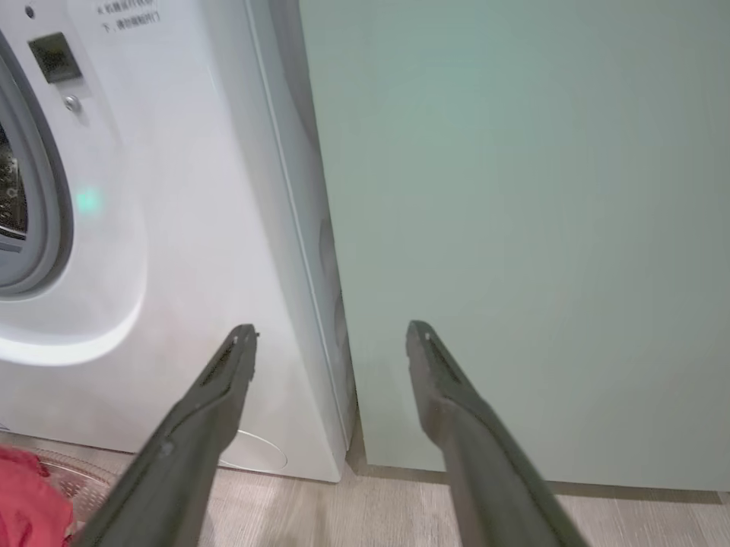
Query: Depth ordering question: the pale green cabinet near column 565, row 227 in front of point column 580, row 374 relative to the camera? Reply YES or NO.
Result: YES
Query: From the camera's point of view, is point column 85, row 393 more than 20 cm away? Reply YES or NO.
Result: YES
